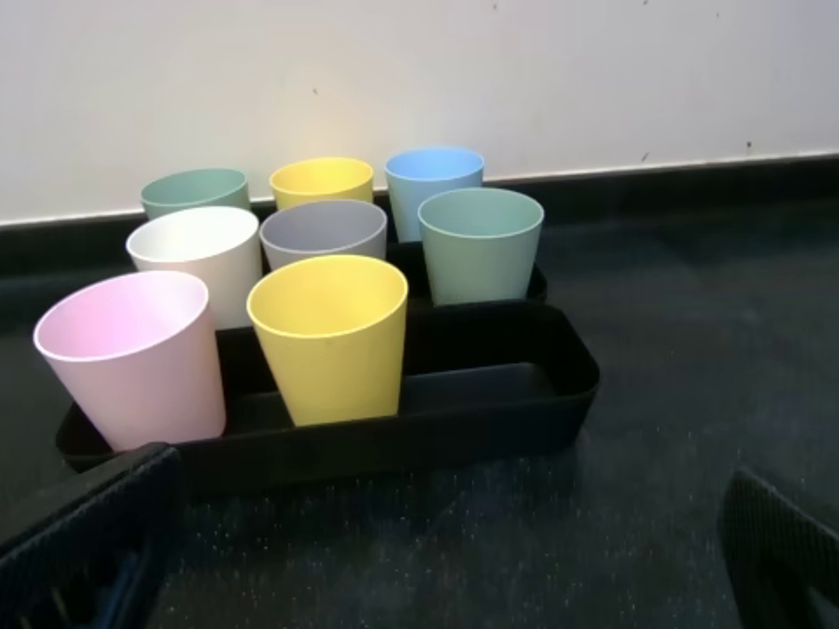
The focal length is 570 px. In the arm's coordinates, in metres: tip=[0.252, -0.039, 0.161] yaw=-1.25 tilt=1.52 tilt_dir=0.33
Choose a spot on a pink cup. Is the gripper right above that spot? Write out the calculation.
Pink cup: at (130, 357)
Where the gripper would land: below the picture
Gap right in the picture ≈ -0.130 m
Gap up in the picture ≈ 0.119 m
Picture right, in the arm's axes = (cos(yaw), sin(yaw)) = (cos(-1.25), sin(-1.25)) = (0.315, -0.949)
Picture up, in the arm's axes = (-sin(yaw), cos(yaw)) = (0.949, 0.315)
Move = gap right * picture right + gap up * picture up = -0.130 * (0.315, -0.949) + 0.119 * (0.949, 0.315) = (0.072, 0.161) m
Target = tip + move = (0.252, -0.039) + (0.072, 0.161) = (0.324, 0.122) m
Length of the move = sqrt(0.072^2 + 0.161^2) = 0.176 m
Lined up (within 0.02 m)? 0.176 >= 0.02, so no
